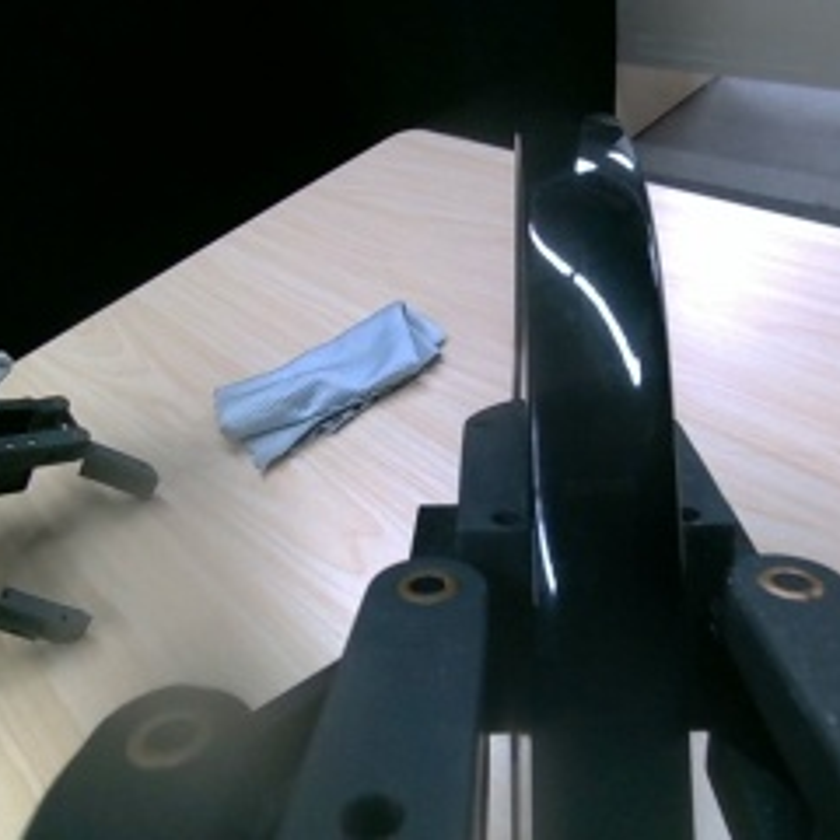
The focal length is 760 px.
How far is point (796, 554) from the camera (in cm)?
32.3
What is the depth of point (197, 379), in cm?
49.6
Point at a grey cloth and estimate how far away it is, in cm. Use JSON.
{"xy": [306, 397], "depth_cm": 43.8}
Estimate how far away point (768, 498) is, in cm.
34.6
